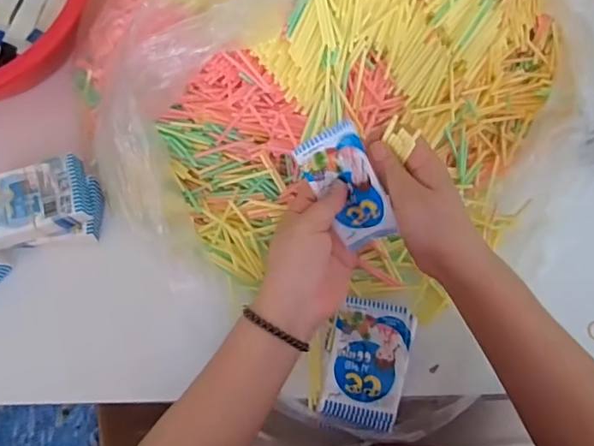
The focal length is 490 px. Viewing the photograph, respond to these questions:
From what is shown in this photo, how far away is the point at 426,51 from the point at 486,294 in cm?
25.8

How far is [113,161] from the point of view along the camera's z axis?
421 mm

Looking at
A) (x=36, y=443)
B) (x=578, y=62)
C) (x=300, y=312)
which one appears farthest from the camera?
(x=36, y=443)

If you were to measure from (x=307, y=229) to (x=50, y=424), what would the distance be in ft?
1.906

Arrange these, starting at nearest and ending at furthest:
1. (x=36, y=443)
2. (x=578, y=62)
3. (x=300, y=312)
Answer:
1. (x=300, y=312)
2. (x=578, y=62)
3. (x=36, y=443)

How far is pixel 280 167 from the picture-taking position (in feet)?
1.619

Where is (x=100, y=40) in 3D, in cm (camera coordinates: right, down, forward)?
(-20.3, -19.0, 49.5)

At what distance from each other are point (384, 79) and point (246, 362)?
29.9 centimetres

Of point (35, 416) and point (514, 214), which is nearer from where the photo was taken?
point (514, 214)

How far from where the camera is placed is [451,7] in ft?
1.594

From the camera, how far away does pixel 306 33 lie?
0.468 metres

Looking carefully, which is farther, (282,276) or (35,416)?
(35,416)

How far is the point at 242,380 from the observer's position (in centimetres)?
38.0

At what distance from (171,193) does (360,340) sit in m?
0.236

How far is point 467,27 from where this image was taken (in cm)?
49.0

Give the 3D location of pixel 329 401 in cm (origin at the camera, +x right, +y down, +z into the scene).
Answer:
(3.1, 16.7, 46.5)

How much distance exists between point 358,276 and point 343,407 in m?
0.124

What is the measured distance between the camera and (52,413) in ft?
2.413

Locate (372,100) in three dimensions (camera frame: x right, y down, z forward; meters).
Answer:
(0.076, -0.124, 0.485)

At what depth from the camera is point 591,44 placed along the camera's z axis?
0.449 m

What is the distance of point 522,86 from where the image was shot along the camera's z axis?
1.635ft

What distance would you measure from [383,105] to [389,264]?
163 millimetres

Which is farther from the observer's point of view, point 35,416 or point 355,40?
point 35,416
